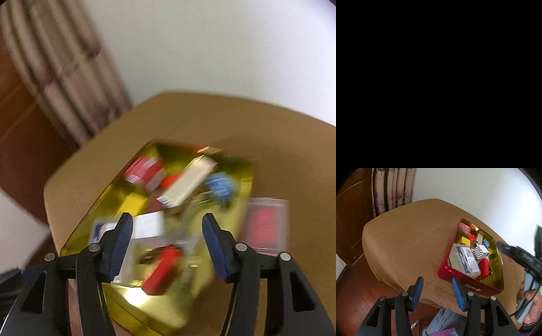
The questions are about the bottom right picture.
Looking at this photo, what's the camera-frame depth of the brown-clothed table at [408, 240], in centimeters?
21.9 cm
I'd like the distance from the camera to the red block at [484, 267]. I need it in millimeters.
185 mm
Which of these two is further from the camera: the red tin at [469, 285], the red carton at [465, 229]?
the red carton
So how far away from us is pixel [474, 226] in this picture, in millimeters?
273 mm
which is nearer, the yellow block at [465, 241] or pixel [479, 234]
the yellow block at [465, 241]
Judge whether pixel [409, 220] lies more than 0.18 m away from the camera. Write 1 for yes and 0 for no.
1
